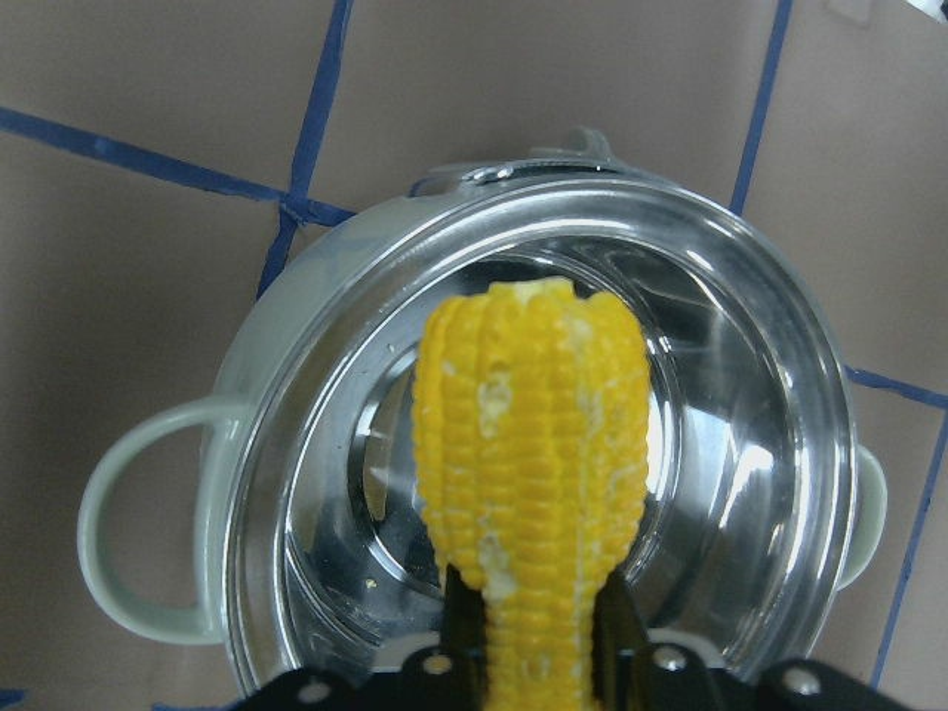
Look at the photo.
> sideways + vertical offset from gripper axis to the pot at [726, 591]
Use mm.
Move 96 mm right and 61 mm down.
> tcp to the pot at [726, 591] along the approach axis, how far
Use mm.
136 mm in the pointing direction.
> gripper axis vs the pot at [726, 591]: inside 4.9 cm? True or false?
false
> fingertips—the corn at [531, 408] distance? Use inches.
approx 2.1 in
